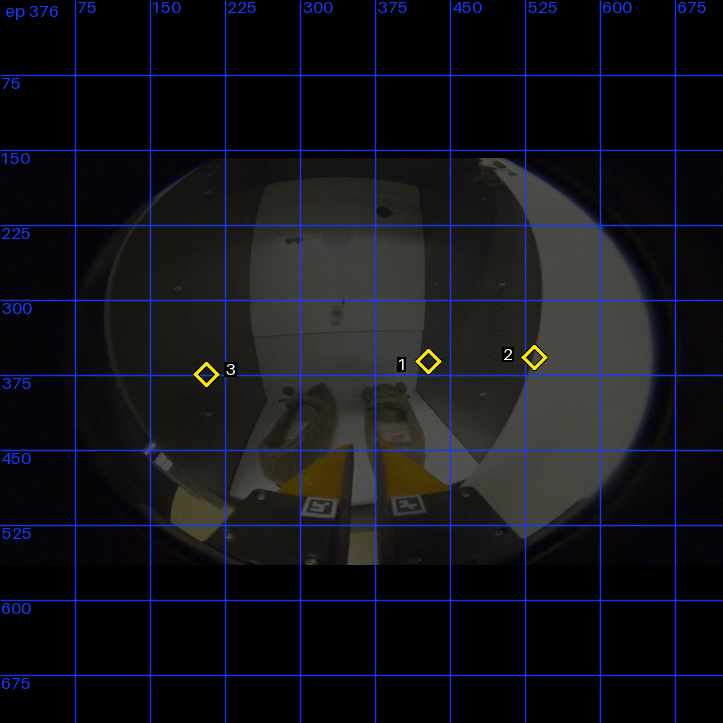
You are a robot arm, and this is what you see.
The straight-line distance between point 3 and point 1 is 381 mm.
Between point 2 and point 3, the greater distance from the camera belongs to point 3.
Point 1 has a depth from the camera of 391 mm.
